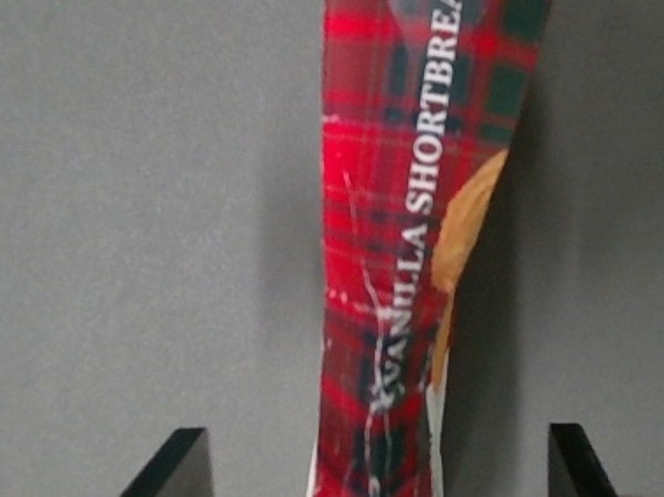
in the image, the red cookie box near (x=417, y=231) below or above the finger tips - above
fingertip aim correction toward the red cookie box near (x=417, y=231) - right by 1.1 centimeters / up by 6.0 centimeters
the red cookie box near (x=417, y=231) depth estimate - 10.4 centimeters
